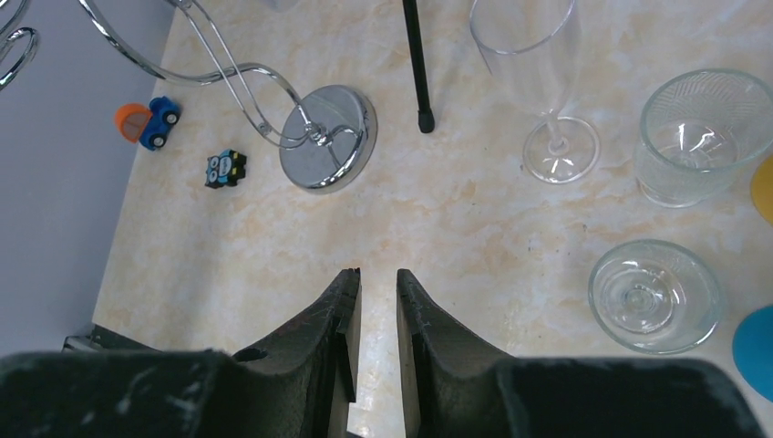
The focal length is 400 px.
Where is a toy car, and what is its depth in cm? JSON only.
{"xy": [143, 122], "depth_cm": 68.5}
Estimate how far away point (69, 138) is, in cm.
71.1
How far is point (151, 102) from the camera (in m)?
0.70
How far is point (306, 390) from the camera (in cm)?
6.0
